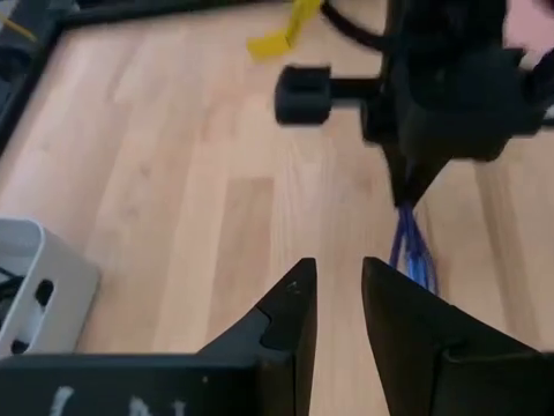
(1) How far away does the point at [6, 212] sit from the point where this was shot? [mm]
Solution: 436 millimetres
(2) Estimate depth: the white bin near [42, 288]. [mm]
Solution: 306 millimetres
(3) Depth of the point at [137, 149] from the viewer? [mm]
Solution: 438 millimetres
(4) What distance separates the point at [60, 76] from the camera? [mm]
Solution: 535 millimetres
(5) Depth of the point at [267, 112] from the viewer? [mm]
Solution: 424 millimetres
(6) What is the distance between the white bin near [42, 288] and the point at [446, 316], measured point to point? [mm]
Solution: 326 millimetres
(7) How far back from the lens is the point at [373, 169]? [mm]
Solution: 359 millimetres
